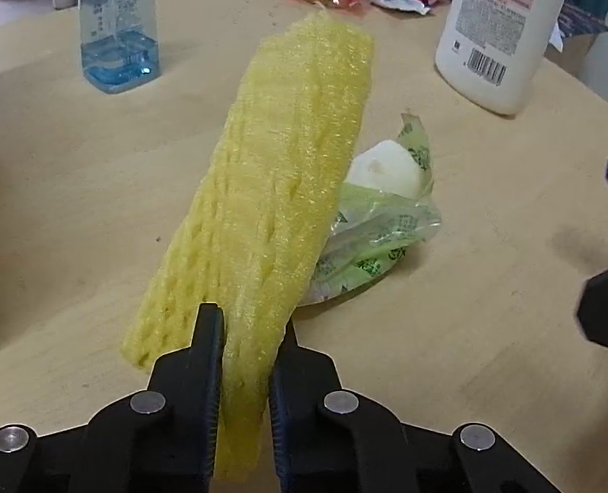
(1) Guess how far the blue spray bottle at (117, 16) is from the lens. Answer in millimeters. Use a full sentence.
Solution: The blue spray bottle at (117, 16) sits 202 mm from the camera.
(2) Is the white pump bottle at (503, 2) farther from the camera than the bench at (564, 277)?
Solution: Yep
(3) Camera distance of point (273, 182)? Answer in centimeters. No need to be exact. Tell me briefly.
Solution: In camera coordinates, point (273, 182) has a depth of 11 cm.
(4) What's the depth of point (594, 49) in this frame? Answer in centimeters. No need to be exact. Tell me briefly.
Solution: Along the camera's viewing axis, point (594, 49) is 82 cm out.
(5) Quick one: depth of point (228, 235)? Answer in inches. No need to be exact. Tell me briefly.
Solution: Along the camera's viewing axis, point (228, 235) is 5 in out.
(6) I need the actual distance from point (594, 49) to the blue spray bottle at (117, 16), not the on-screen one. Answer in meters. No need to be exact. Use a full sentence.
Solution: A straight line from point (594, 49) to the blue spray bottle at (117, 16) would be 1.07 m long.
